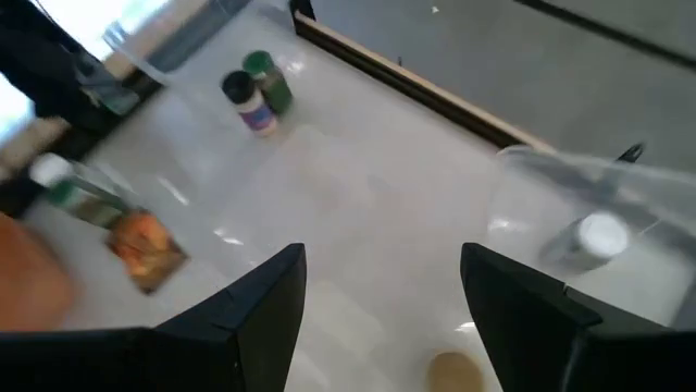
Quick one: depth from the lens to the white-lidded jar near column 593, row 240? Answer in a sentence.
The white-lidded jar near column 593, row 240 appears at a camera distance of 0.356 meters.
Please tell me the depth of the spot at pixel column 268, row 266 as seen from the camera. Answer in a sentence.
In camera coordinates, the spot at pixel column 268, row 266 has a depth of 0.088 meters.
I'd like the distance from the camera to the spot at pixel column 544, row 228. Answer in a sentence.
The z-distance from the camera to the spot at pixel column 544, row 228 is 0.478 meters.
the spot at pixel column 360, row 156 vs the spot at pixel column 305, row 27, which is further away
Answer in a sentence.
Of the spot at pixel column 360, row 156 and the spot at pixel column 305, row 27, the more distant from the viewpoint is the spot at pixel column 305, row 27.
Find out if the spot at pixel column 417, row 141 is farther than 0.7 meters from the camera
No
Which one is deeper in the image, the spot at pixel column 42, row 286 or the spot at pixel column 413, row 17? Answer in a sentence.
Between the spot at pixel column 42, row 286 and the spot at pixel column 413, row 17, the one that lies farther from the camera is the spot at pixel column 413, row 17.
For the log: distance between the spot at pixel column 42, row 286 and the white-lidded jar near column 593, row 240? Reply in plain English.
Straight-line distance, the spot at pixel column 42, row 286 to the white-lidded jar near column 593, row 240: 0.679 meters.
